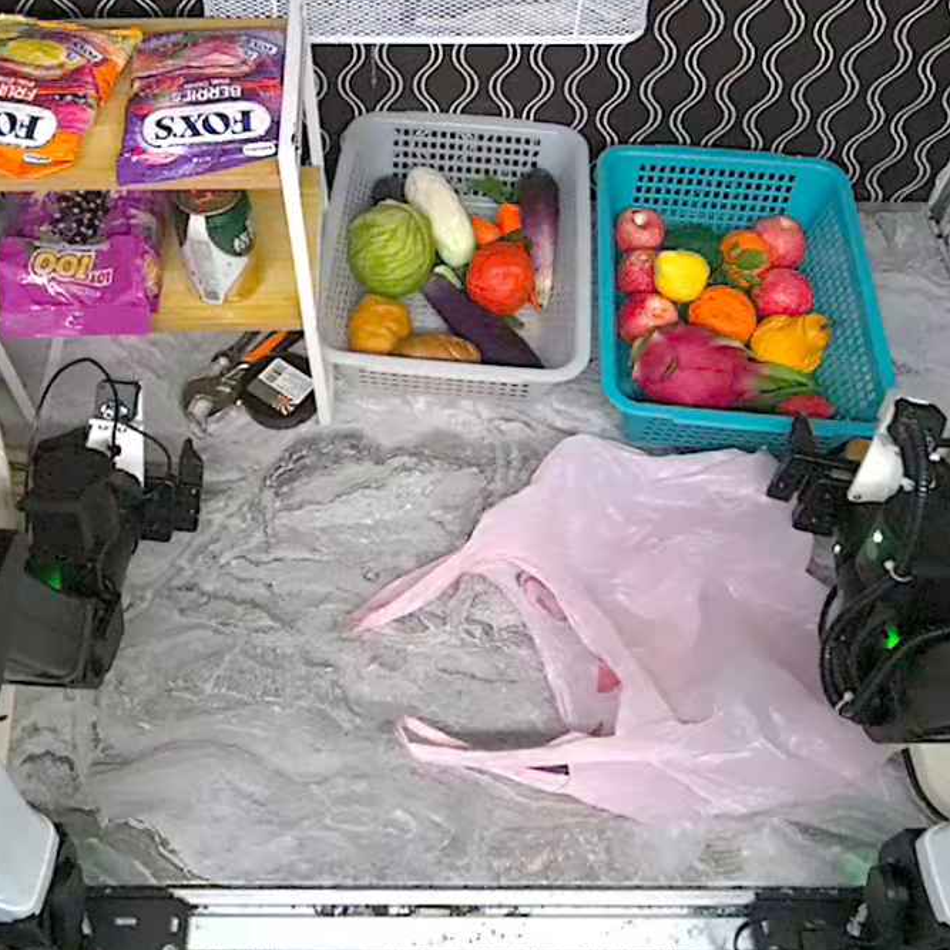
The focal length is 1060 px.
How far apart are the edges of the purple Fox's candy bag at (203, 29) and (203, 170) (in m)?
0.130
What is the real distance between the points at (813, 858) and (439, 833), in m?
0.284
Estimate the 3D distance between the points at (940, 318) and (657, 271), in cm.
31.9
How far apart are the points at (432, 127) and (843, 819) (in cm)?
76.0
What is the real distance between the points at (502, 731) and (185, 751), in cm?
25.5
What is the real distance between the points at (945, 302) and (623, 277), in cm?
34.9
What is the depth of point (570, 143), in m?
1.157
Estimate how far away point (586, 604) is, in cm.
87.3
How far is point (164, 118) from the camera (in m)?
0.794
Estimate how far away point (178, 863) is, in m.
0.802
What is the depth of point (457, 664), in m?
0.897
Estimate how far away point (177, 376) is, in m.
1.078
